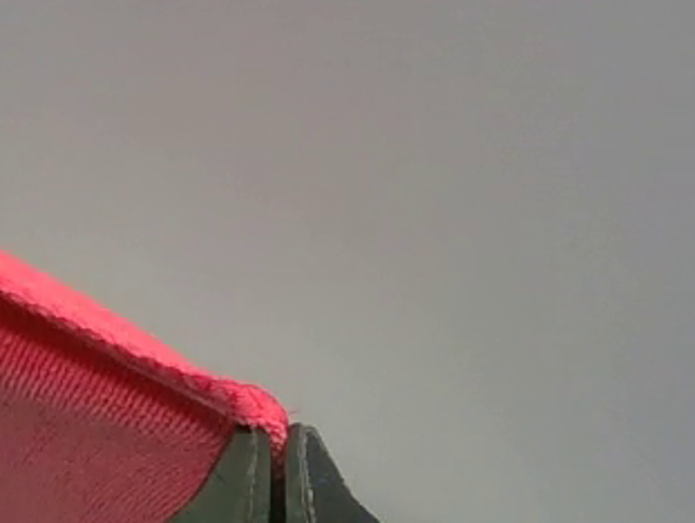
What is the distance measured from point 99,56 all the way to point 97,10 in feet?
0.110

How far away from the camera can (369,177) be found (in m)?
0.629

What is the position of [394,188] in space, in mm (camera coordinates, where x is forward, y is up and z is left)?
(629, 50, -32)

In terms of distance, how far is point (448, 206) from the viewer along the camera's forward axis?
625mm

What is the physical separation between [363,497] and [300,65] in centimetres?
40.3

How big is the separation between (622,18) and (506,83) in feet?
0.251

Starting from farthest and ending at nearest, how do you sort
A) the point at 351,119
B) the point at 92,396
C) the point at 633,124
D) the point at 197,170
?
the point at 197,170 → the point at 351,119 → the point at 633,124 → the point at 92,396

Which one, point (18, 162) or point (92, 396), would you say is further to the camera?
point (18, 162)

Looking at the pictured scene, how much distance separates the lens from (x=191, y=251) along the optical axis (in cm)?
70.2

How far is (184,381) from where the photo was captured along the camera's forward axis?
0.139 m

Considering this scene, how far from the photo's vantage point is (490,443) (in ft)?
2.388

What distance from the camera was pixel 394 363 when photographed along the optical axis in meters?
0.709

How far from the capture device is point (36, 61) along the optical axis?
0.648 m

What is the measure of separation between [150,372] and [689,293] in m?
0.544

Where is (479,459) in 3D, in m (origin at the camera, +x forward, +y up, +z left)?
(0.738, -0.167, -0.110)

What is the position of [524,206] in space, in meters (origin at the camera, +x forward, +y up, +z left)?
(0.611, 0.036, -0.119)

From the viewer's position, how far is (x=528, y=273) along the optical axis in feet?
2.089

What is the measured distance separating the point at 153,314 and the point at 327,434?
18.5cm

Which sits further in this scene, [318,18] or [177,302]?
[177,302]

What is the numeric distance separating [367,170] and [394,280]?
9.0cm

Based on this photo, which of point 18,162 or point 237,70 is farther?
point 18,162

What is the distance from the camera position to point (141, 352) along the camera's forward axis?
137mm

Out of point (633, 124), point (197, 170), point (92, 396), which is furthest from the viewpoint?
point (197, 170)
